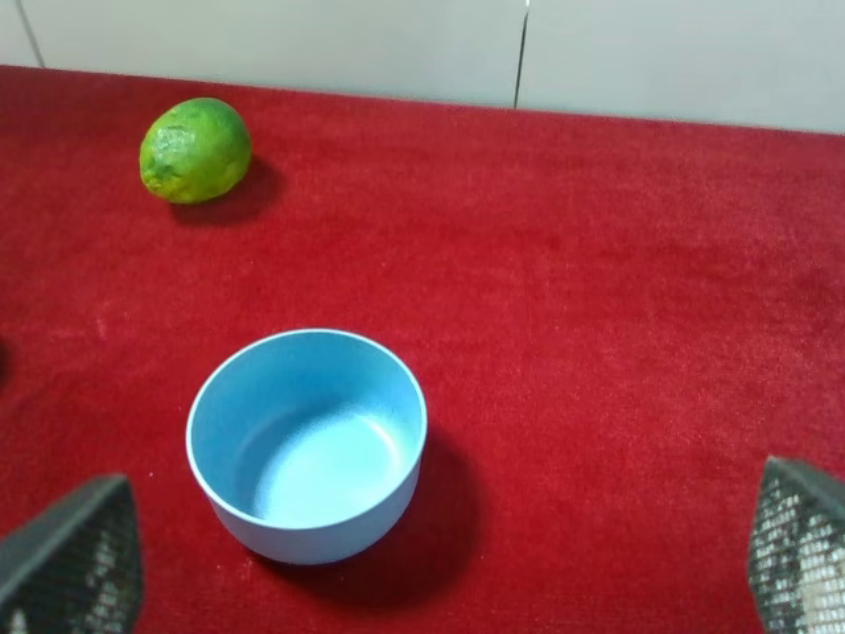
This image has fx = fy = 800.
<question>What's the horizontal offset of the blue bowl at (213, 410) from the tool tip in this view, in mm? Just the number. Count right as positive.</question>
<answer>-101</answer>
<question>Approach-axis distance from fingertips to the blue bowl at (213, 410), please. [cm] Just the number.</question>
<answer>25.8</answer>
